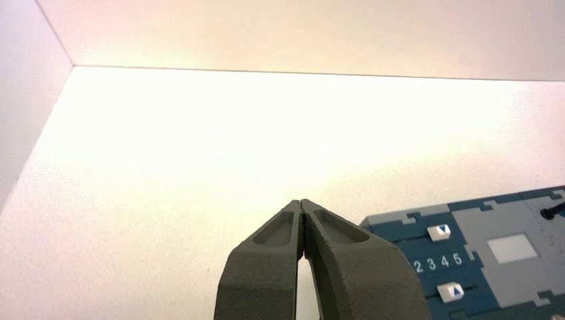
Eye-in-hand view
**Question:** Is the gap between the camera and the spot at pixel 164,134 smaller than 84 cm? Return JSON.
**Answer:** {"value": true}

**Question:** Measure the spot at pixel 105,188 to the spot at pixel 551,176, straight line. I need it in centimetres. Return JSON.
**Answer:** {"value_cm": 67.7}

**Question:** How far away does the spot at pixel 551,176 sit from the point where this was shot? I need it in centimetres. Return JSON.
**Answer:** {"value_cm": 46.5}

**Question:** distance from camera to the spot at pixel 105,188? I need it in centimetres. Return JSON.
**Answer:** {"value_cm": 37.9}

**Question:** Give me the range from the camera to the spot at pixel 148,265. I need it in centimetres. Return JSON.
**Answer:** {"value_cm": 33.2}

